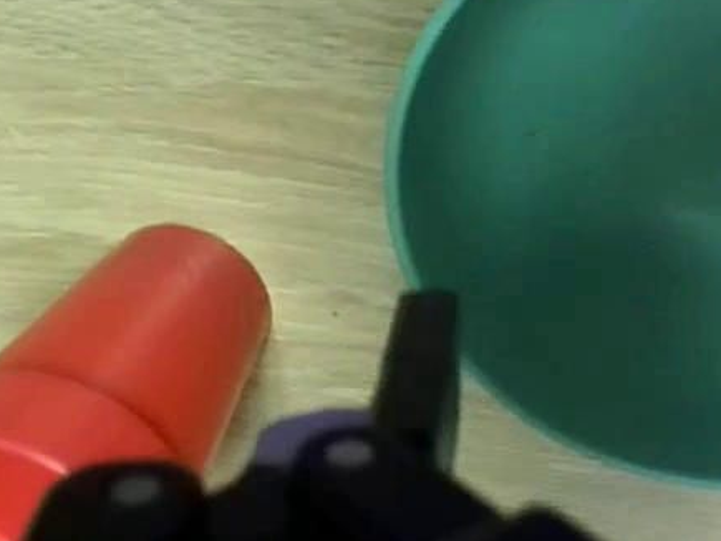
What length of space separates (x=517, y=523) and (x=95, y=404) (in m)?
0.225

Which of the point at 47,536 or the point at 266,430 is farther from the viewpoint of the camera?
the point at 266,430

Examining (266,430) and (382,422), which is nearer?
(382,422)

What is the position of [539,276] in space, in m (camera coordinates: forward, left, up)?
(0.307, -0.046, -0.001)

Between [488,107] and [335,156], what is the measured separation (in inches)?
2.80

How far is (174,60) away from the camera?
348 mm

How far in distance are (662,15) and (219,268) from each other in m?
0.152

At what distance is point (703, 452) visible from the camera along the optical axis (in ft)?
0.950

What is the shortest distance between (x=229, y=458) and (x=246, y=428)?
0.044 ft

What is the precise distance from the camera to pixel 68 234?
1.293 ft

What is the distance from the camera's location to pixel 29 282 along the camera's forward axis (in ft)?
1.344

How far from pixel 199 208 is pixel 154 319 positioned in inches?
1.79

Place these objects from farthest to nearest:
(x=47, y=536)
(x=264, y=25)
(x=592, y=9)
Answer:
(x=264, y=25), (x=592, y=9), (x=47, y=536)

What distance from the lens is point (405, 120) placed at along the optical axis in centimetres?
25.3

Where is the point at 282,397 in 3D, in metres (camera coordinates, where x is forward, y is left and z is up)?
(0.407, 0.024, -0.041)

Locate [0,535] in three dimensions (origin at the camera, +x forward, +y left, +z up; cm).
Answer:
(34.2, 9.4, -7.0)

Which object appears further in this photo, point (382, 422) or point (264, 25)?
point (264, 25)

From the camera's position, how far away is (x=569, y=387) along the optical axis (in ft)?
0.967

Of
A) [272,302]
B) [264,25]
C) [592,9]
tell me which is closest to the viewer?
[592,9]

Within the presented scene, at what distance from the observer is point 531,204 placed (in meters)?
0.308

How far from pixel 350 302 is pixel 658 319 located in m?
0.103

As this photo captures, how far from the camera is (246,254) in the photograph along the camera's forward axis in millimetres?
379

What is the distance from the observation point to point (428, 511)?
0.351 ft
